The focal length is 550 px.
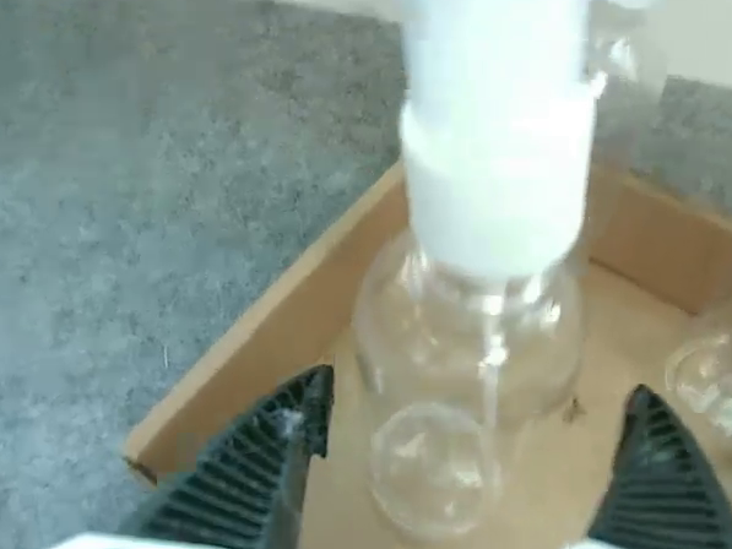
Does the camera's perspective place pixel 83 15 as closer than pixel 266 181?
No

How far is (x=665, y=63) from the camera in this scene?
257 mm

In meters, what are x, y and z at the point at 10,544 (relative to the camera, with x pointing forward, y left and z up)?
(0.159, 0.101, -0.077)

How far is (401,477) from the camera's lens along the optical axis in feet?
0.531

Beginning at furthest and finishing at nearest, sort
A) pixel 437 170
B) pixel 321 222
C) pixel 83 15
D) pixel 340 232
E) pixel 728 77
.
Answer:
pixel 83 15 > pixel 728 77 > pixel 321 222 > pixel 340 232 > pixel 437 170

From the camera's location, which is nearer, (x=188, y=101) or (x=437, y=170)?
(x=437, y=170)

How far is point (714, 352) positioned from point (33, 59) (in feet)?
1.081

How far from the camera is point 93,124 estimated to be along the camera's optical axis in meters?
0.256

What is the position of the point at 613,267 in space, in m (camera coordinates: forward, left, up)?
(0.195, -0.089, 0.002)

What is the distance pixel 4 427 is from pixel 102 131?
0.135 meters

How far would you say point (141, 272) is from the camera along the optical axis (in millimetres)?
209

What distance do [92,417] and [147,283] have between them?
0.165ft

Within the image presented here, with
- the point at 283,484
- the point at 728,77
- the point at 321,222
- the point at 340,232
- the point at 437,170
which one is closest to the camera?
the point at 437,170

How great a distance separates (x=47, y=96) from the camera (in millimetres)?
269

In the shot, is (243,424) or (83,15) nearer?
(243,424)

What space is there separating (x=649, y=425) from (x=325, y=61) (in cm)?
23.2

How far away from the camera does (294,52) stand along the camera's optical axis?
0.920ft

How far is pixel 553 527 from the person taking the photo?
15.2 centimetres

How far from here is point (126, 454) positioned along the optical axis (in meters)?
0.128

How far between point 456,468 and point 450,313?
97 millimetres

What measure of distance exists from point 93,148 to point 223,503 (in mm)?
210

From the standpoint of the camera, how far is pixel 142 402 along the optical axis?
0.181 meters

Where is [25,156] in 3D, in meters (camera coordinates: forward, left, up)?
(0.246, 0.148, 0.051)
